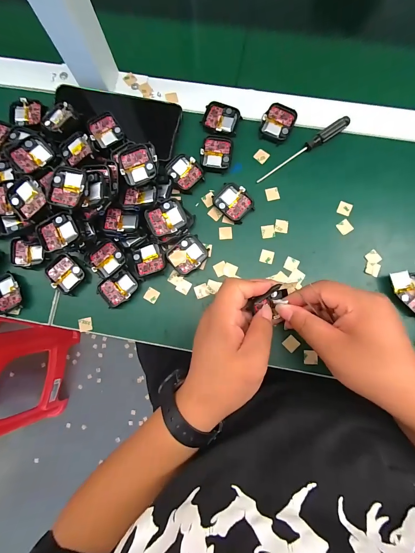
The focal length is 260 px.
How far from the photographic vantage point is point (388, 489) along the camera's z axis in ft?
0.696

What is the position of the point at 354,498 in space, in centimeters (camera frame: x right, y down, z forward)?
(11.8, 17.7, 21.1)

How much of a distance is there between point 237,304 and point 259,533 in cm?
16.6

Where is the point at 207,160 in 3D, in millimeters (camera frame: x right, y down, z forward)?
(0, -143, 326)

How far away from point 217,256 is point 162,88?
9.36 inches

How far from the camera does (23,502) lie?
4.774ft

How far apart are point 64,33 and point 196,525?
0.468 metres

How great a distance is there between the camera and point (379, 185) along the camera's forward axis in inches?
12.71

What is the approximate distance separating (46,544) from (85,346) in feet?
2.679

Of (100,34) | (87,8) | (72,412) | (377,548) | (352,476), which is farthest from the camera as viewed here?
(72,412)

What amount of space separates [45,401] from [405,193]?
1079 millimetres

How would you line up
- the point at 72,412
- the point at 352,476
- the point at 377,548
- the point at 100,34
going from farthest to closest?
1. the point at 72,412
2. the point at 100,34
3. the point at 352,476
4. the point at 377,548

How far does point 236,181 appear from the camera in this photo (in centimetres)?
32.6

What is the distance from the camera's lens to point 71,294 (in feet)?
1.036

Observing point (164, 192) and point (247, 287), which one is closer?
point (247, 287)

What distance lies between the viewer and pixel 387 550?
175mm

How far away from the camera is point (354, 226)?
31.7cm

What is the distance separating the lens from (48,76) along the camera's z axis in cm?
35.4

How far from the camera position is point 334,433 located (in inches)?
9.96

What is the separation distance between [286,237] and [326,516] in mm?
260

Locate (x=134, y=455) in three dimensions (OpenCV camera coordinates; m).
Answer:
(-0.079, 0.193, 0.285)

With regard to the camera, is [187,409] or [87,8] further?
[87,8]

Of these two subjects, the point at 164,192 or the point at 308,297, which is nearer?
the point at 308,297
